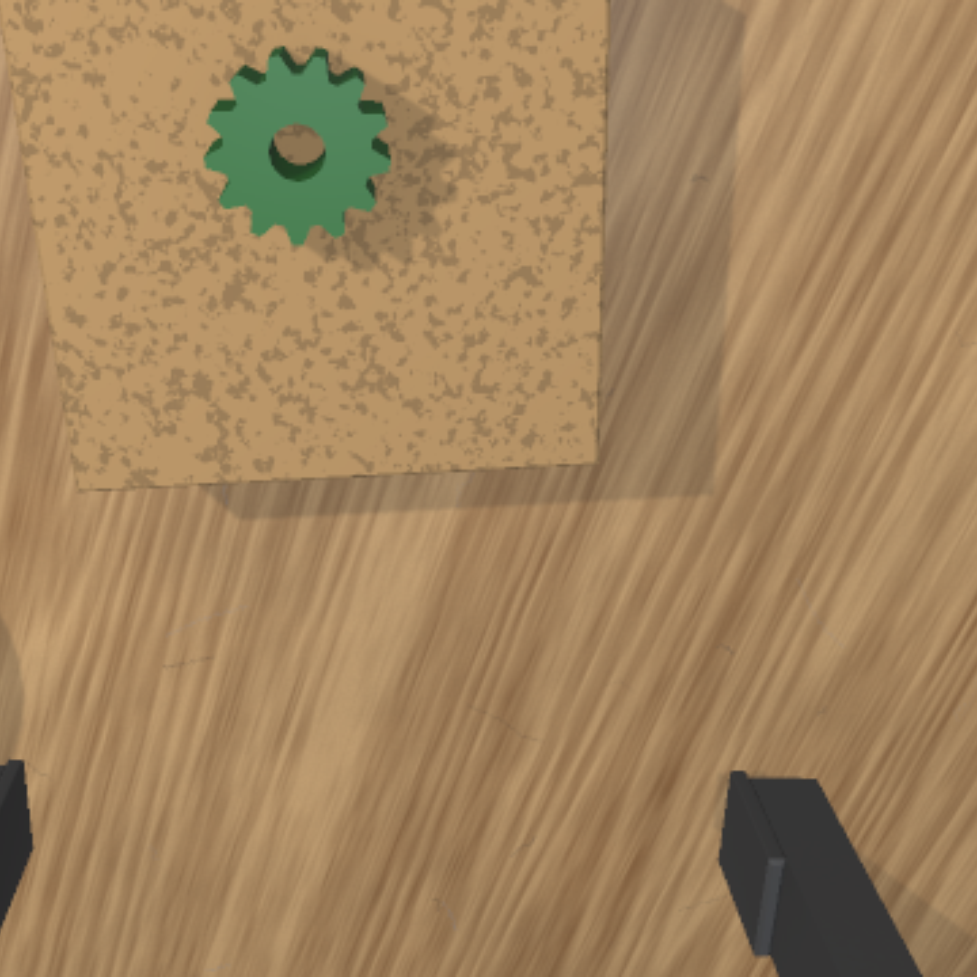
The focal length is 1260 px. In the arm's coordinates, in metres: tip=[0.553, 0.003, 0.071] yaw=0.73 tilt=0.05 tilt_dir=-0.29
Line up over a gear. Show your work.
Gear: pixel (289, 180)
Where the gripper would land: (364, 421)
Error right in the image ~ -0.013 m
Error up in the image ~ 0.048 m
Image right, in the arm's axes = (cos(yaw), sin(yaw)) = (cos(0.73), sin(0.73)) = (0.745, 0.667)
Image up, in the arm's axes = (-sin(yaw), cos(yaw)) = (-0.667, 0.745)
Move = error right * image right + error up * image up = -0.013 * (0.745, 0.667) + 0.048 * (-0.667, 0.745) = (-0.042, 0.027) m
New position = tip + move = (0.553, 0.003) + (-0.042, 0.027) = (0.511, 0.030) m
Length of the move = sqrt((-0.042)**2 + 0.027**2) = 0.050 m
Lined up to begin with (within 0.02 m)? 0.050 >= 0.02, so no
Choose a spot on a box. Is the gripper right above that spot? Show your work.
Box: pixel (327, 327)
Where the gripper would land: (364, 421)
Error right in the image ~ -0.007 m
Error up in the image ~ 0.019 m
Image right, in the arm's axes = (cos(yaw), sin(yaw)) = (cos(0.73), sin(0.73)) = (0.745, 0.667)
Image up, in the arm's axes = (-sin(yaw), cos(yaw)) = (-0.667, 0.745)
Move = error right * image right + error up * image up = -0.007 * (0.745, 0.667) + 0.019 * (-0.667, 0.745) = (-0.018, 0.009) m
New position = tip + move = (0.553, 0.003) + (-0.018, 0.009) = (0.535, 0.012) m
Length of the move = sqrt((-0.018)**2 + 0.009**2) = 0.02012 m
Lined up (within 0.02 m)? 0.02012 >= 0.02, so no
